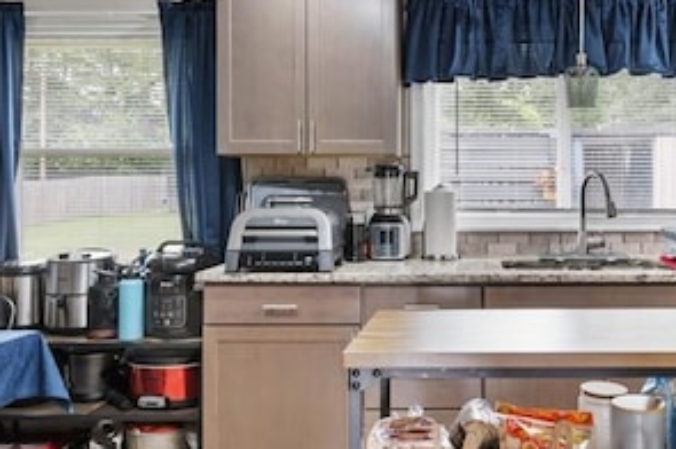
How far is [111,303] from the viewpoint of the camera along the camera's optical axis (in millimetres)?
3789

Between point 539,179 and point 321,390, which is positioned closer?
point 321,390

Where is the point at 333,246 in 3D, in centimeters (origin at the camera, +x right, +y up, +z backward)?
(-1, -9, -352)

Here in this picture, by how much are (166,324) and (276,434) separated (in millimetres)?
716

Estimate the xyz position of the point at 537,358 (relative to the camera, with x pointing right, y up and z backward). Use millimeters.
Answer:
(355, -239, -1433)

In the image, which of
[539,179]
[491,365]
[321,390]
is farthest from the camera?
[539,179]

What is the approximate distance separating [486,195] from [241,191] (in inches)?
46.1

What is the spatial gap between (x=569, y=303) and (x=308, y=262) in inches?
41.6

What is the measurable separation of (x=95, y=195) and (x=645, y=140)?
271 cm

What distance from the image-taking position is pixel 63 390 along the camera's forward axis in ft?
9.90

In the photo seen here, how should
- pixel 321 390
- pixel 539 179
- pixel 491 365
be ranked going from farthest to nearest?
pixel 539 179, pixel 321 390, pixel 491 365

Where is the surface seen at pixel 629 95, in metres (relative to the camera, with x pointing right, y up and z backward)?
(1.39, 0.62, -3.81)

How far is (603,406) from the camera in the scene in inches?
60.9

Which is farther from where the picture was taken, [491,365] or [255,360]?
[255,360]

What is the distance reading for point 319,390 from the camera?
3.30m

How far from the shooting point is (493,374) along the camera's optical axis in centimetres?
144

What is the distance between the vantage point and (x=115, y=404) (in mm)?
3725

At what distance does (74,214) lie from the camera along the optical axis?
4357mm

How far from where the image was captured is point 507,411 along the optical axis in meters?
1.67

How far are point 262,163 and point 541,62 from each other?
1.41m

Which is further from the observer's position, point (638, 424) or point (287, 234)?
point (287, 234)

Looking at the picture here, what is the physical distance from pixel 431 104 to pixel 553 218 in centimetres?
80

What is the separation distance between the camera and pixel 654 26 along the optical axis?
144 inches
